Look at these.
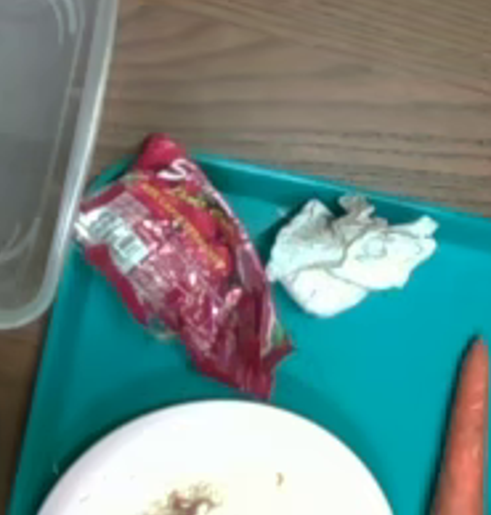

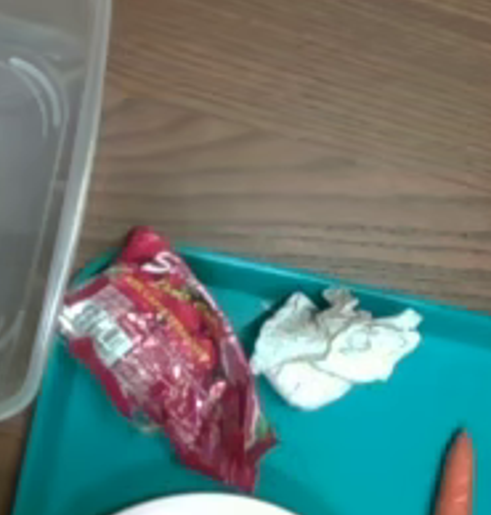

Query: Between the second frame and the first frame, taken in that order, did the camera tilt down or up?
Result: down
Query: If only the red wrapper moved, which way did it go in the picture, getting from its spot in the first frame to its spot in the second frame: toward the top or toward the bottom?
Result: toward the bottom
